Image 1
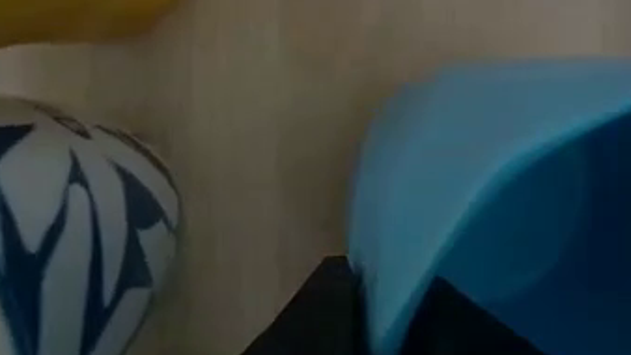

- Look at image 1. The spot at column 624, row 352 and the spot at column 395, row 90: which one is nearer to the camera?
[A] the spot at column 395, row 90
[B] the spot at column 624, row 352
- B
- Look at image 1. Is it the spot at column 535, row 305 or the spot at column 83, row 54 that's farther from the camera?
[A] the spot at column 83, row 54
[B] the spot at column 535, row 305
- A
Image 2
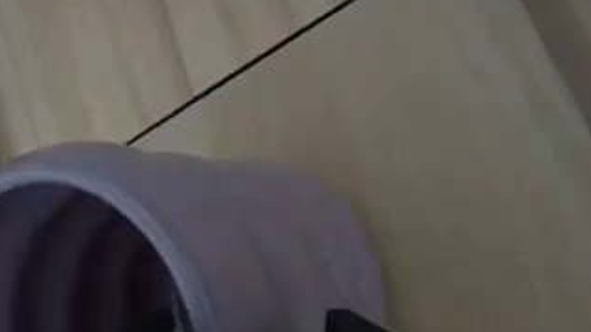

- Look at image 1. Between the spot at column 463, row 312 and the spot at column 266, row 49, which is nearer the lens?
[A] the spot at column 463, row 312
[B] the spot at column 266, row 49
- A
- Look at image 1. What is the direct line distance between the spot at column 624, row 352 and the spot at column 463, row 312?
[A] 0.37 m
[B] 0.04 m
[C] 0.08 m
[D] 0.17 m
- C
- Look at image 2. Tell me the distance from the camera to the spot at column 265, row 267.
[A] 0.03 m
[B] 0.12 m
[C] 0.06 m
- B
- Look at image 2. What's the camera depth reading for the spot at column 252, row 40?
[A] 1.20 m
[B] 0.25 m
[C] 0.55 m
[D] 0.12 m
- B
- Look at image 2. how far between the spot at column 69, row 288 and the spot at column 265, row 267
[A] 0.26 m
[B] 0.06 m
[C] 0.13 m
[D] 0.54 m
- B
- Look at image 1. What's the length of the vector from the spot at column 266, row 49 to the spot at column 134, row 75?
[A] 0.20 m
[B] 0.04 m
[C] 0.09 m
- B
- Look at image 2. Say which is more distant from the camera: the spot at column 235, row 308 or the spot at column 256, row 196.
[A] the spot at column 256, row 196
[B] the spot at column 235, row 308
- A
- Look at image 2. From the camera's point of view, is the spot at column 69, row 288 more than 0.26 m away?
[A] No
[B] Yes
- A
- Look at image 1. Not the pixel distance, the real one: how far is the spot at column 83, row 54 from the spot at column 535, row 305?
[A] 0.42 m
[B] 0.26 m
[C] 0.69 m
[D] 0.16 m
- D
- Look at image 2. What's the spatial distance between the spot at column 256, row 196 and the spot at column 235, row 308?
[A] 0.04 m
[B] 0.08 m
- A
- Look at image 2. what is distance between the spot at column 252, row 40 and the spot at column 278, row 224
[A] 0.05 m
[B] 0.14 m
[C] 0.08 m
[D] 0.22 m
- B
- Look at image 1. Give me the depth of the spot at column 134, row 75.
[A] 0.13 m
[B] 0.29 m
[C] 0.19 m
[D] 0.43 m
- C
